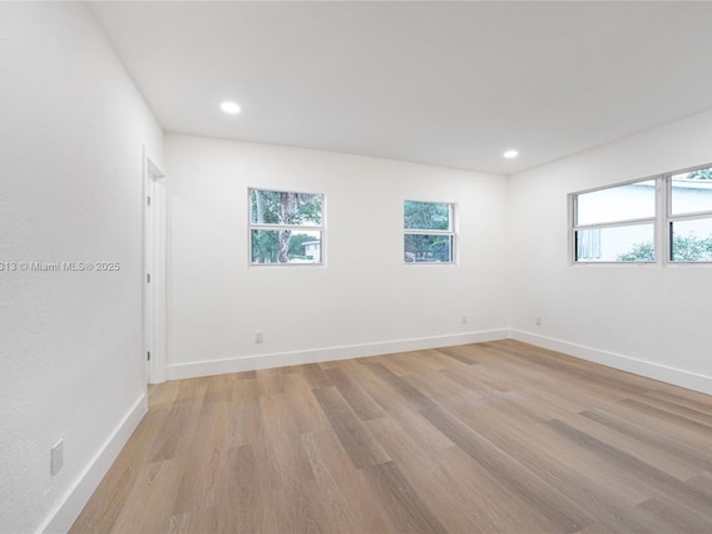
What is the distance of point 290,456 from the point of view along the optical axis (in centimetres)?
183

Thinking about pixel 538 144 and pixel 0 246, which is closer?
pixel 0 246

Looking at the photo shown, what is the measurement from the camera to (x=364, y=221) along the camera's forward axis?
12.6 feet

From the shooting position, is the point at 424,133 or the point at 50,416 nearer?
the point at 50,416

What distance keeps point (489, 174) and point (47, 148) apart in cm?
489

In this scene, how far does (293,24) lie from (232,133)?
1.70m

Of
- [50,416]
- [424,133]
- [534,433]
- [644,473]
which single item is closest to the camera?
[50,416]

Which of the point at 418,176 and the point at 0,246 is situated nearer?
the point at 0,246

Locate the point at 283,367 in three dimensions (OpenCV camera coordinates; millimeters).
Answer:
(-836, 1174, 3406)

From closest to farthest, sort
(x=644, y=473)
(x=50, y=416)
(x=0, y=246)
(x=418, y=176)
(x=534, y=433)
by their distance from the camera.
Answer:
(x=0, y=246)
(x=50, y=416)
(x=644, y=473)
(x=534, y=433)
(x=418, y=176)

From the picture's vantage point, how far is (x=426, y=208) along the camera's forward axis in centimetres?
429

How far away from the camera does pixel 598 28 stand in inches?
66.9

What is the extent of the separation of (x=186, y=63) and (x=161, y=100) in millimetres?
671

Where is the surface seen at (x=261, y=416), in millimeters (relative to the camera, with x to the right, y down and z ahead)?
(-748, 1188, 2323)

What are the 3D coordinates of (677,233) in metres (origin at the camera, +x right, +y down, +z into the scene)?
(3.25, -0.34, 2.90)

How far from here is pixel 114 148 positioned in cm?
191

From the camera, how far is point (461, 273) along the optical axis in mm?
4400

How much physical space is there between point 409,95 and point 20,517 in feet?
10.4

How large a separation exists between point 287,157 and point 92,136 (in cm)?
205

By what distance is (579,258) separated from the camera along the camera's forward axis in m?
3.83

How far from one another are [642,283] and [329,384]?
349cm

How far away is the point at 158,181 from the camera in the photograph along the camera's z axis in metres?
3.01

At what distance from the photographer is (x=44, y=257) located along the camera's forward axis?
4.09ft
